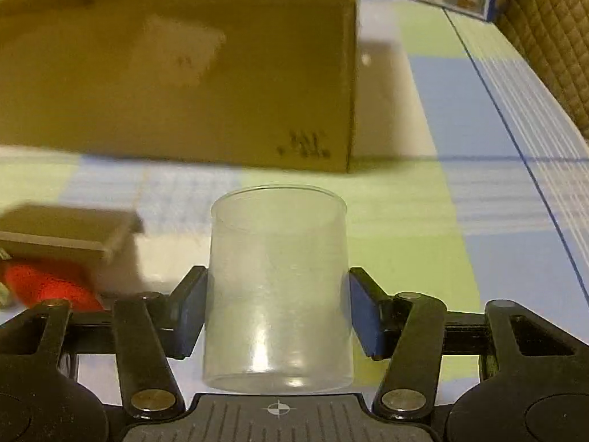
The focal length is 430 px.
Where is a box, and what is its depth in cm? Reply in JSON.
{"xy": [210, 48], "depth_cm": 25.1}
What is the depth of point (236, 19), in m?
0.234
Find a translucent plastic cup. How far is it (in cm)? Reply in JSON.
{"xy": [277, 301], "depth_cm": 11.8}
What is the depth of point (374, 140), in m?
0.333
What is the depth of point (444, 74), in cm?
40.6
